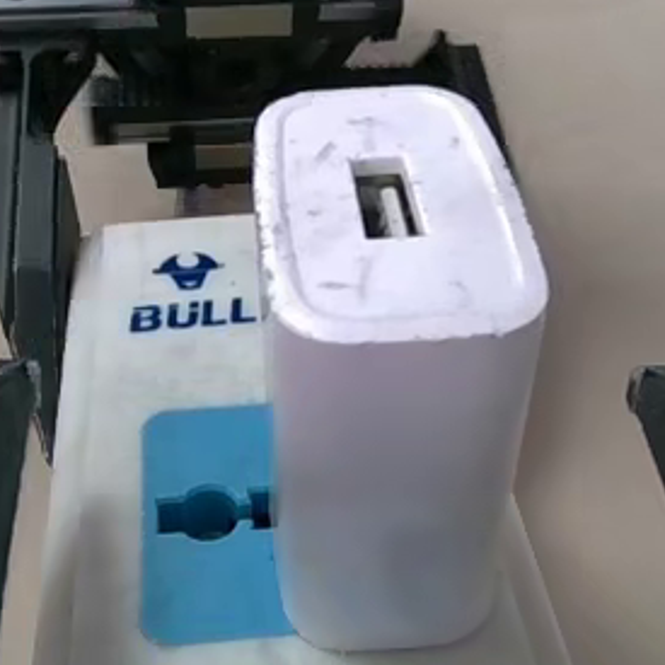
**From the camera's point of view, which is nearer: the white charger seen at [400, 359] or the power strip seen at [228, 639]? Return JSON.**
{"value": "white charger"}

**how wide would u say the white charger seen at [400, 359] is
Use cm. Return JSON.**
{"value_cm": 2.2}

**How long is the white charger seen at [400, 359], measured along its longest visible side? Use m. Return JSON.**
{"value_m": 0.057}

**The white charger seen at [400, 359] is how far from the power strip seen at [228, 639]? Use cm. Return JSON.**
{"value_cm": 4.2}

